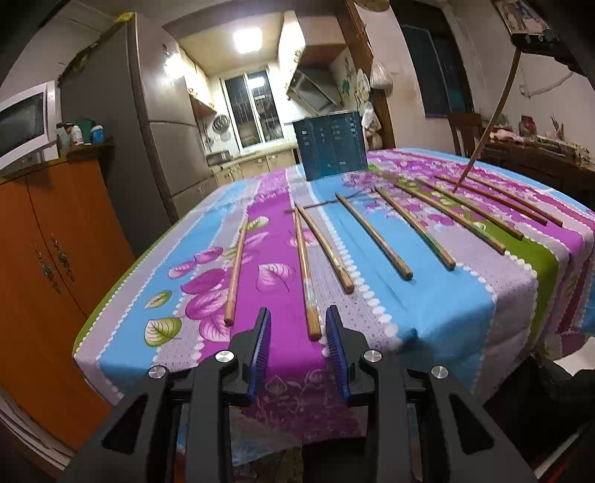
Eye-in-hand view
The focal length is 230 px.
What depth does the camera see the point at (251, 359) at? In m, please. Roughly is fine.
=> The depth is 0.08 m.
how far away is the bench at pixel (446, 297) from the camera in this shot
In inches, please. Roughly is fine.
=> Depth: 5 in.
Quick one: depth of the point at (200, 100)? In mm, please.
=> 2110 mm, roughly.
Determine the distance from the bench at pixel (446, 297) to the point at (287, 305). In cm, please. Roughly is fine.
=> It comes to 11 cm.
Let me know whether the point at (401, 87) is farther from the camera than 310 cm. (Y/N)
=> N
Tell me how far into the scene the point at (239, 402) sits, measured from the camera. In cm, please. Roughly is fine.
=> The camera is 6 cm from the point at (239, 402).
